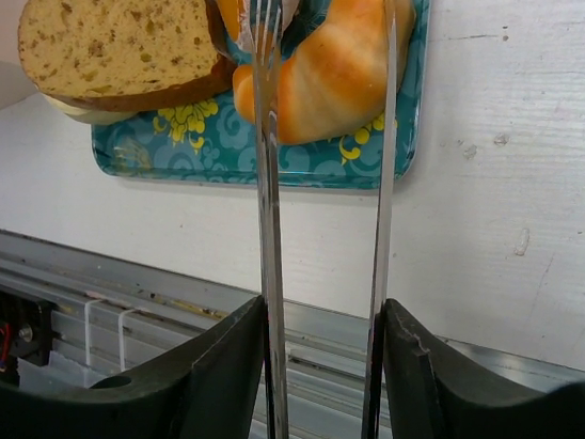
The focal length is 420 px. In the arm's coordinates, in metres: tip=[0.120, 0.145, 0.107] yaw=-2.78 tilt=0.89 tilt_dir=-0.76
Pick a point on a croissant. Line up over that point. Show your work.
Croissant: at (333, 79)
Where the gripper would land: (414, 275)
Error right in the picture ≈ -0.027 m
Error up in the picture ≈ 0.097 m
Picture right, in the arm's axes = (cos(yaw), sin(yaw)) = (cos(-2.78), sin(-2.78)) = (-0.935, -0.354)
Picture up, in the arm's axes = (-sin(yaw), cos(yaw)) = (0.354, -0.935)
Move = error right × picture right + error up × picture up = -0.027 × (-0.935, -0.354) + 0.097 × (0.354, -0.935) = (0.060, -0.081) m
New position = tip + move = (0.120, 0.145) + (0.060, -0.081) = (0.180, 0.064) m
Length of the move = √(0.060² + (-0.081)²) = 0.101 m
Lined up already (within 0.02 m)? 0.101 ≥ 0.02, so no
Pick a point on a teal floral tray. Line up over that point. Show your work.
Teal floral tray: at (200, 141)
Where the gripper would land: (414, 275)
Error right in the picture ≈ -0.156 m
Error up in the picture ≈ 0.083 m
Picture right, in the arm's axes = (cos(yaw), sin(yaw)) = (cos(-2.78), sin(-2.78)) = (-0.935, -0.354)
Picture up, in the arm's axes = (-sin(yaw), cos(yaw)) = (0.354, -0.935)
Move = error right × picture right + error up × picture up = -0.156 × (-0.935, -0.354) + 0.083 × (0.354, -0.935) = (0.175, -0.022) m
New position = tip + move = (0.120, 0.145) + (0.175, -0.022) = (0.295, 0.123) m
Length of the move = √(0.175² + (-0.022)²) = 0.176 m
Lined up already (within 0.02 m)? 0.176 ≥ 0.02, so no
